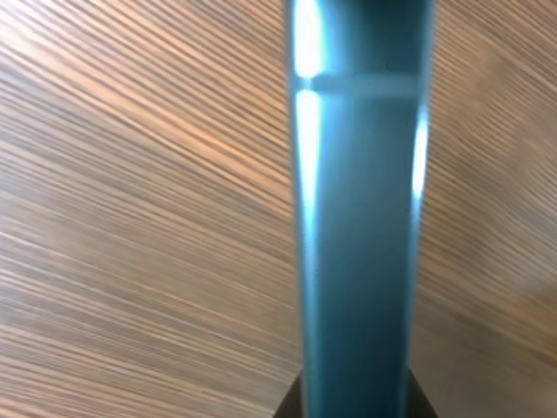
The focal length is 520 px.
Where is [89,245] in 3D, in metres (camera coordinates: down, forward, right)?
(0.014, 0.207, -0.070)

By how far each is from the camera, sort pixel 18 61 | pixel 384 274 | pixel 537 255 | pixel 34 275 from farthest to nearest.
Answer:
pixel 537 255, pixel 34 275, pixel 18 61, pixel 384 274

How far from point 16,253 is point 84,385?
2.40 inches

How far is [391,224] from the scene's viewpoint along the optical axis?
48 mm

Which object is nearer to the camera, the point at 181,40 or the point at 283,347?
the point at 181,40

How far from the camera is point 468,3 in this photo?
0.195 meters

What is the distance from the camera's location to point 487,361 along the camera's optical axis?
0.796 ft

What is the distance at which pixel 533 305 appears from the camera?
0.237 meters

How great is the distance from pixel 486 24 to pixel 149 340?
0.188 metres

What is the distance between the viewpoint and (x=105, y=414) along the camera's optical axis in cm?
22.8

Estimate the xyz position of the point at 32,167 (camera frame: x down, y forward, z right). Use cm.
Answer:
(-1.5, 19.8, -8.6)

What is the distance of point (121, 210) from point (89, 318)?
0.046 meters

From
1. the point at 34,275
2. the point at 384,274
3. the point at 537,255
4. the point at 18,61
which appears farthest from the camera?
the point at 537,255

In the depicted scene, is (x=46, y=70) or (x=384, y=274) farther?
(x=46, y=70)

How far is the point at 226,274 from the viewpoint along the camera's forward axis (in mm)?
216

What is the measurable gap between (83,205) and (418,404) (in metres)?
0.161

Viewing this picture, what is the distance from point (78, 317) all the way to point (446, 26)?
185 millimetres

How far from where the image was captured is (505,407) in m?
0.252

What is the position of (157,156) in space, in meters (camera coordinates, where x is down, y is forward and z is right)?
(-0.019, 0.201, -0.044)

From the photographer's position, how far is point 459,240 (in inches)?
8.77

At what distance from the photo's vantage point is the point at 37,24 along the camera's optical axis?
0.185 meters

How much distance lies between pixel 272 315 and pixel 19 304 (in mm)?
96

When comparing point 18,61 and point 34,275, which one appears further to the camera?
point 34,275
